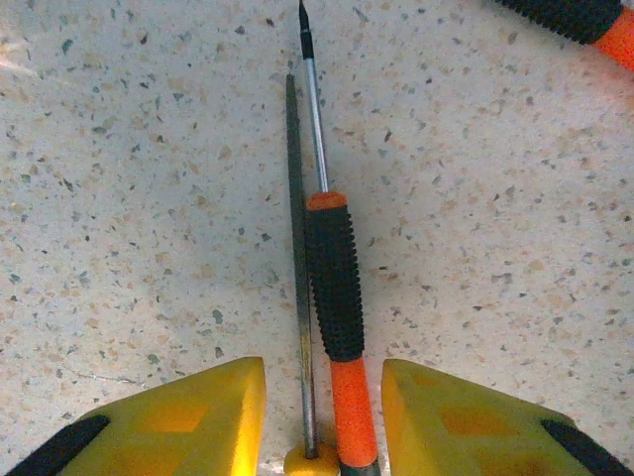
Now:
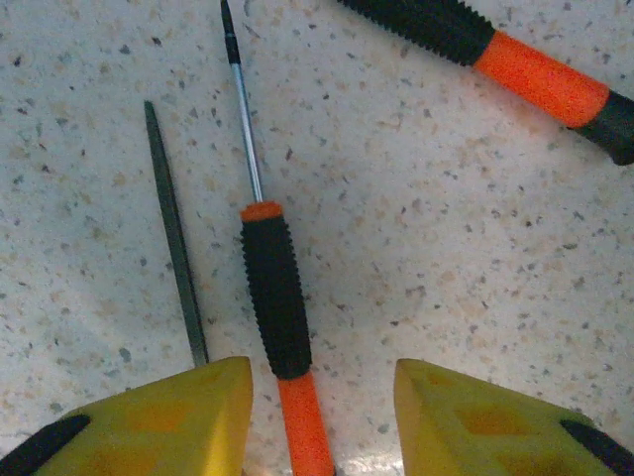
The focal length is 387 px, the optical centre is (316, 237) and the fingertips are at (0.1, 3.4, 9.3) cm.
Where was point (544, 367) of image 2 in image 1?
[630, 366]
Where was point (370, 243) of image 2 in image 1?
[461, 227]
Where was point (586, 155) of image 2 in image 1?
out of view
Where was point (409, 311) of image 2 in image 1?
[493, 298]
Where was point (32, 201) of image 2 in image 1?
[146, 169]
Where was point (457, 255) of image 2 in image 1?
[547, 245]
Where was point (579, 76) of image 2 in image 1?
out of view
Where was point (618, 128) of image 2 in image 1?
out of view
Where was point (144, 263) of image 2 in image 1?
[242, 232]
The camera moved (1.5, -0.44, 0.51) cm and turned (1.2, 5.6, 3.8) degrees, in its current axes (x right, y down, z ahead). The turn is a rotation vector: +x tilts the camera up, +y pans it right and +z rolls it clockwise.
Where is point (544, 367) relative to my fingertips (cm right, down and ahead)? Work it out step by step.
In image 1: (630, 366)
Lens distortion: small
Corrected for the turn = (630, 366) rotated by (-1.2, -5.6, -3.8) degrees = (581, 347)
Parallax in x = 581 - 544 = 37 px
Pixels from centre = 581 - 316 = 265 px
Depth = (focal length * move right - pixels from centre * move ahead) / parallax = (387 * 1.5 - 265 * 0.51) / 37 = (580.5 - 135.15) / 37 = 445.35 / 37 = 12.0 cm
Right of the camera = (x - centre x) * depth / focal length = (544 - 316) * 12.0 / 387 = 7.1 cm
Down from the camera = (y - centre y) * depth / focal length = (367 - 237) * 12.0 / 387 = 4.0 cm
From the fingertips = (right, down, depth) - fingertips = (7.1, 4.0, 12.0) - (0.1, 3.4, 9.3) = (7.0, 0.6, 2.7) cm
Between the fingers? no
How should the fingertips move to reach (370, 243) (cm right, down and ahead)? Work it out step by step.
In image 1: (461, 227)
Lens distortion: small
Corrected for the turn = (461, 227) rotated by (-1.2, -5.6, -3.8) degrees = (419, 227)
Parallax in x = 419 - 370 = 49 px
Pixels from centre = 419 - 316 = 103 px
Depth = (focal length * move right - pixels from centre * move ahead) / parallax = (387 * 1.5 - 103 * 0.51) / 49 = (580.5 - 52.53) / 49 = 527.97 / 49 = 10.8 cm
Right of the camera = (x - centre x) * depth / focal length = (370 - 316) * 10.8 / 387 = 1.5 cm
Down from the camera = (y - centre y) * depth / focal length = (243 - 237) * 10.8 / 387 = 0.2 cm
From the fingertips = (right, down, depth) - fingertips = (1.5, 0.2, 10.8) - (0.1, 3.4, 9.3) = (1.4, -3.2, 1.5) cm
Between the fingers? no
